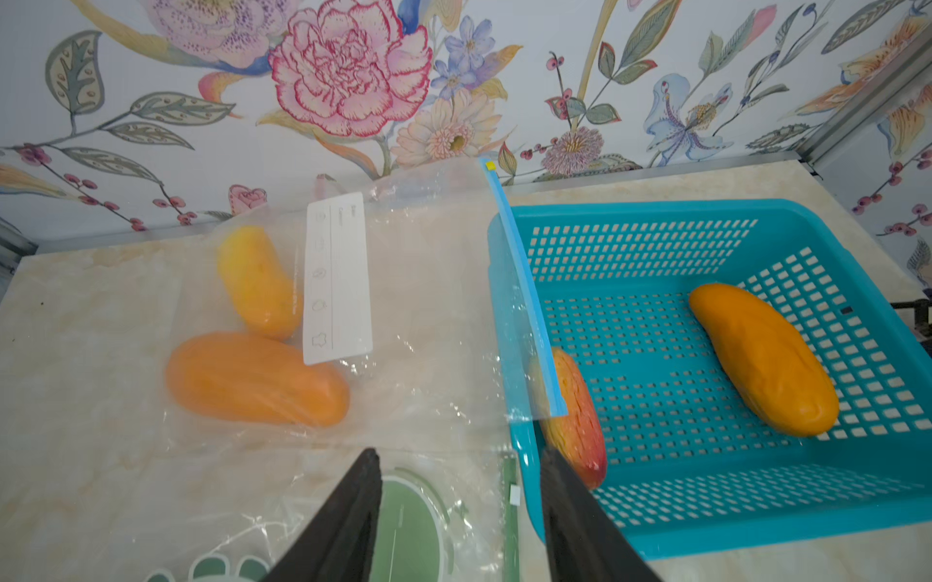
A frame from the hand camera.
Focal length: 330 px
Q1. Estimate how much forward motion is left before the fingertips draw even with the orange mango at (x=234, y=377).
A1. approximately 136mm

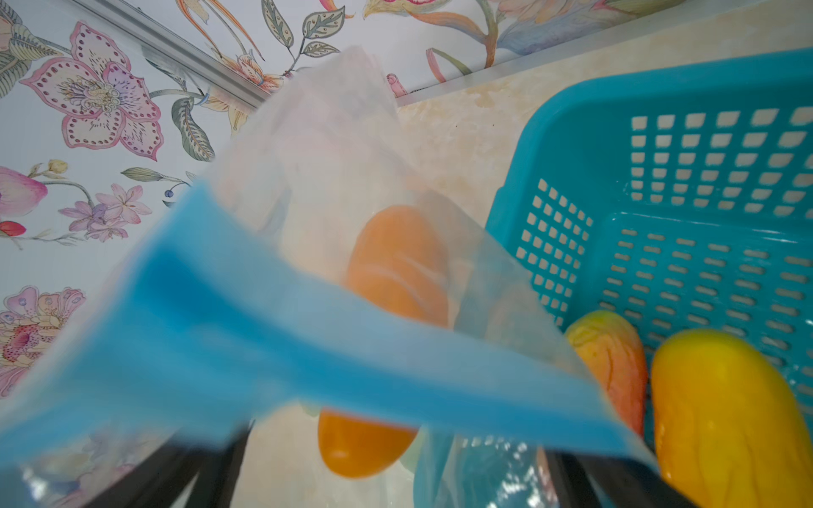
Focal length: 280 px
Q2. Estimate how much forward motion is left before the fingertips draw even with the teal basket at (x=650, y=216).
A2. approximately 127mm

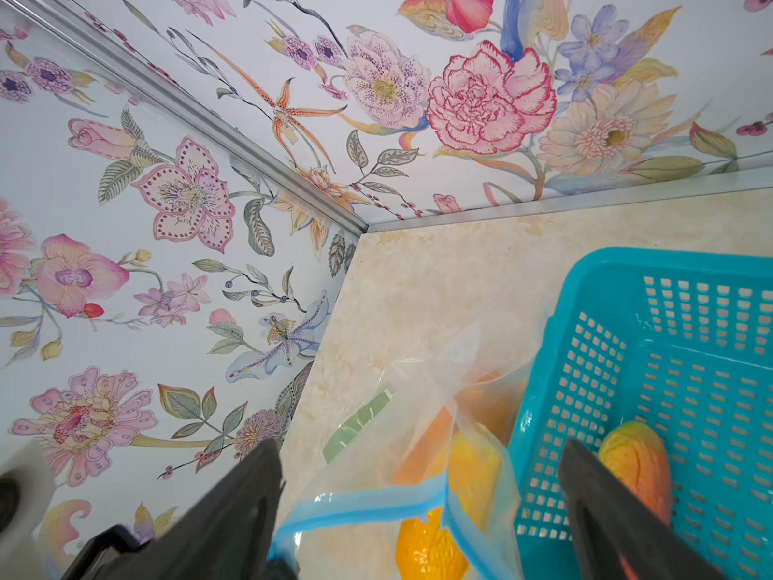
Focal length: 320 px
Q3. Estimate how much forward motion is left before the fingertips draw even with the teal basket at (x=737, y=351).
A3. approximately 142mm

